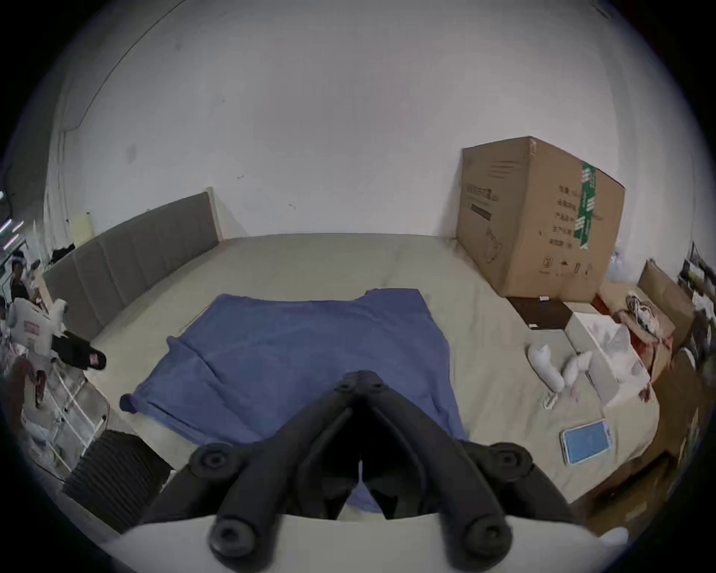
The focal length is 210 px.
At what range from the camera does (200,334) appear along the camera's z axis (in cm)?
44.7

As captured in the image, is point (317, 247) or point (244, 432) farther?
point (317, 247)

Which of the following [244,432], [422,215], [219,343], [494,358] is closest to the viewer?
[244,432]

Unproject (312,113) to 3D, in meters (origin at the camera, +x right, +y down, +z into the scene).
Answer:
(-0.234, -0.889, 0.836)

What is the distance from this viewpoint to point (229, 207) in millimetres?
1143

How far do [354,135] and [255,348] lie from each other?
103.0cm

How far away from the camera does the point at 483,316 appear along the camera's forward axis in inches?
19.57

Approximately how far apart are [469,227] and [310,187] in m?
0.837

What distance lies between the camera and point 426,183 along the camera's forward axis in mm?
972

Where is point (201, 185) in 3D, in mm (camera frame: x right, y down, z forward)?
(-1054, -685, 1069)

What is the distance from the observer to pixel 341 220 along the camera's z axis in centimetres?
112.6

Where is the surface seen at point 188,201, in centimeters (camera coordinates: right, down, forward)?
(-98.3, -49.7, 90.4)

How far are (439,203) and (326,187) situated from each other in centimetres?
60.7

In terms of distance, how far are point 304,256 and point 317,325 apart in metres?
0.460

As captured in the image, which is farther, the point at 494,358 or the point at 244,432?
the point at 494,358

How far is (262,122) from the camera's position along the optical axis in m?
0.861

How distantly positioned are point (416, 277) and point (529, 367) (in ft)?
1.433

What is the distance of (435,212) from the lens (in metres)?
1.042

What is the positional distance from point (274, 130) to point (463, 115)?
996 mm

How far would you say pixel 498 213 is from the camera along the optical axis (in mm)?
586

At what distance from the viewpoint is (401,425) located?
6.3 centimetres

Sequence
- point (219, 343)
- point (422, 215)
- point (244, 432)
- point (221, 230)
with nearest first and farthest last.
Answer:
point (244, 432), point (219, 343), point (422, 215), point (221, 230)

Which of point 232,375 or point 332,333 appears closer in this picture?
point 232,375
